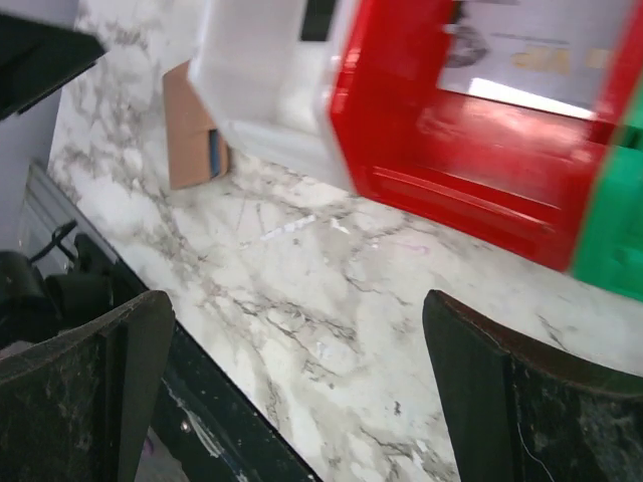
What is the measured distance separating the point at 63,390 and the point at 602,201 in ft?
0.56

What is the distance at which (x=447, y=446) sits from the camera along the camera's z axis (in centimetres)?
26.7

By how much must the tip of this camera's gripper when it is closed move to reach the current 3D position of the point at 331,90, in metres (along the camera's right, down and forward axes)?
(0.013, -0.093, 0.065)

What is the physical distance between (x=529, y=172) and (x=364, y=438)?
205 mm

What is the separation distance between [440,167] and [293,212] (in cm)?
12.2

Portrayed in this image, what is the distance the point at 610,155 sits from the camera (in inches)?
5.73

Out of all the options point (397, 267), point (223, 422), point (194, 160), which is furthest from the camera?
point (223, 422)

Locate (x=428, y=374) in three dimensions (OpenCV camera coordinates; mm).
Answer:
(67, 83, 273)

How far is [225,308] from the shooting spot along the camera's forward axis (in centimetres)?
38.7

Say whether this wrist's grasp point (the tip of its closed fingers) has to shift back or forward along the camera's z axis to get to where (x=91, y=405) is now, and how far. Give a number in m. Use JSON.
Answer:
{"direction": "back", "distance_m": 0.055}

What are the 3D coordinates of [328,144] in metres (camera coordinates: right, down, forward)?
(0.003, -0.054, 0.242)

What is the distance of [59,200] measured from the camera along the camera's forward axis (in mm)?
585

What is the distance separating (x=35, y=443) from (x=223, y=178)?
32.2 cm

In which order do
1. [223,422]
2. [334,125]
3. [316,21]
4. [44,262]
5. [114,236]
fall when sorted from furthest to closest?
[44,262], [114,236], [223,422], [316,21], [334,125]

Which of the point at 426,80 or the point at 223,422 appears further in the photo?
the point at 223,422

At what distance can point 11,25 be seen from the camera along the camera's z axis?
249 mm

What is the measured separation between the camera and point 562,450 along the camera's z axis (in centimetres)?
6.7

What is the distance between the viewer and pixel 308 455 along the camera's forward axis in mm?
334

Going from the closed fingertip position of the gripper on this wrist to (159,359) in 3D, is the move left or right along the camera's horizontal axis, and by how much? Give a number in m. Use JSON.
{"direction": "left", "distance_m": 0.042}

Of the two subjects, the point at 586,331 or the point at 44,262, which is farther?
the point at 44,262

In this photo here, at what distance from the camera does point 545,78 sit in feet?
0.73

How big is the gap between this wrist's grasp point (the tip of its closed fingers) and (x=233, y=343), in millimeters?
254

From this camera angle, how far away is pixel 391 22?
213 millimetres

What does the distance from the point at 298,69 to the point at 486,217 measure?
193mm

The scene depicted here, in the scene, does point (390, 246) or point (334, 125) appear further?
point (390, 246)

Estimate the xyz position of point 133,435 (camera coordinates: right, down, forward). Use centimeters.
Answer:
(-5.1, 5.2, 11.5)
